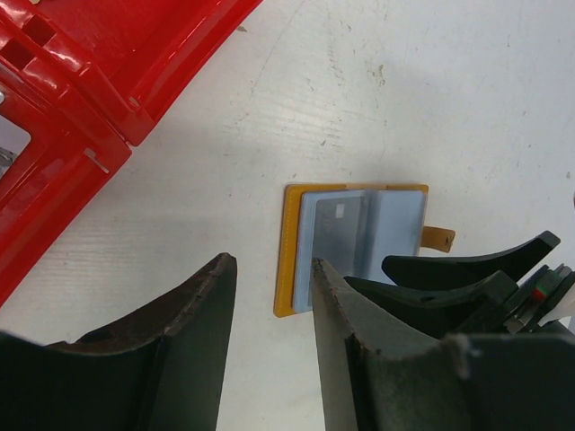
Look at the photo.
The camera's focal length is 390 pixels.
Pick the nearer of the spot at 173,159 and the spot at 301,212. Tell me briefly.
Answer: Closer: the spot at 173,159
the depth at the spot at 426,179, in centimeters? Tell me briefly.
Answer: I'd estimate 37.1 cm.
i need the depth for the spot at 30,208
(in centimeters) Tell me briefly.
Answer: It's 16.2 cm away.
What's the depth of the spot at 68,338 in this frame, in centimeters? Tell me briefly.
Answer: 22.2 cm from the camera.
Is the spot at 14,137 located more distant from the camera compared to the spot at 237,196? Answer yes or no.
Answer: No.
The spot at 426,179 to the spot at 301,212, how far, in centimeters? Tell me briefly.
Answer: ~15.3 cm
